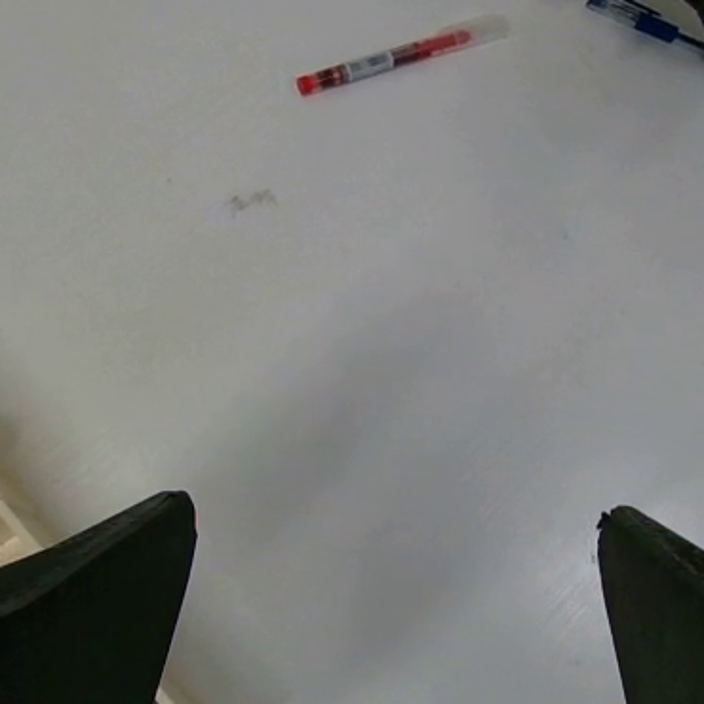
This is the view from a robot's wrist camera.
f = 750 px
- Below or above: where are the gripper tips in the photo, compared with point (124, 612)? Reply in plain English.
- The gripper tips appear above point (124, 612) in the photo.
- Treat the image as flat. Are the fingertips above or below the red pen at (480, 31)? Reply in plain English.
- In the image, the fingertips are below the red pen at (480, 31).
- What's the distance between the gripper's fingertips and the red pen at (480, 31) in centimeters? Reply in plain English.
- 41.0 cm from the fingertips.
